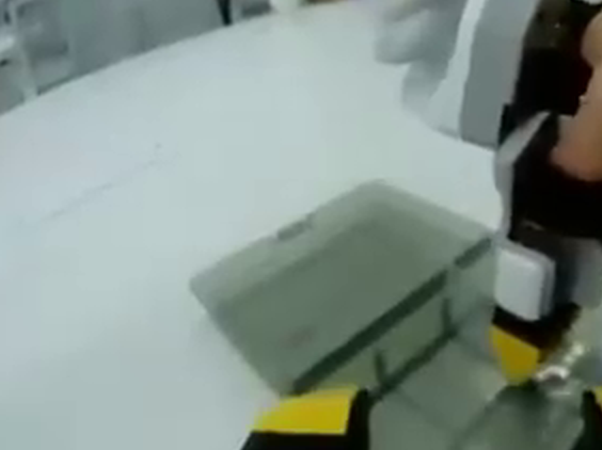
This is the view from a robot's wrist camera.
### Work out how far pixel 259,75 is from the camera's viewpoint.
70.4 centimeters.

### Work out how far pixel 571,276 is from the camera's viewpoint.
15.1 centimeters.

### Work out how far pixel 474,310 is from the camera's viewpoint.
26.8 centimeters.

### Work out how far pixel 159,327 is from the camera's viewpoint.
31.0 centimeters.

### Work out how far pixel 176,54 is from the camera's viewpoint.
93.9 centimeters.

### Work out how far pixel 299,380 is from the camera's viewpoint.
20.7 centimeters.

